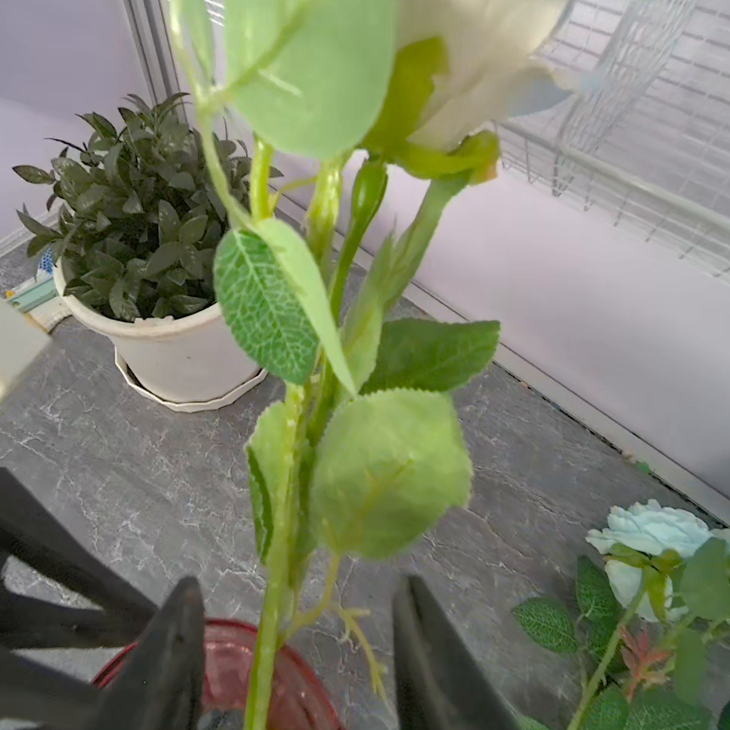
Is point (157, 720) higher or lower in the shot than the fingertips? lower
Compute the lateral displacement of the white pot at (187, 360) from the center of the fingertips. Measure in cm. left by 8.2 centimetres
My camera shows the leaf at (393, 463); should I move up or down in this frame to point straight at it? up
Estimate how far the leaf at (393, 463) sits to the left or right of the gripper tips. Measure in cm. right by 2.2 centimetres
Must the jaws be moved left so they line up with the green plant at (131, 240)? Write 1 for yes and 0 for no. 1
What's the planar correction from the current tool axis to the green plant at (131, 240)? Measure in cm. left by 11.9 centimetres / down by 2.6 centimetres
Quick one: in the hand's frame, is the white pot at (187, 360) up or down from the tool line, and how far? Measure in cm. down by 10.6 centimetres
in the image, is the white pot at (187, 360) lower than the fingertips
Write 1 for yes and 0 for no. 0
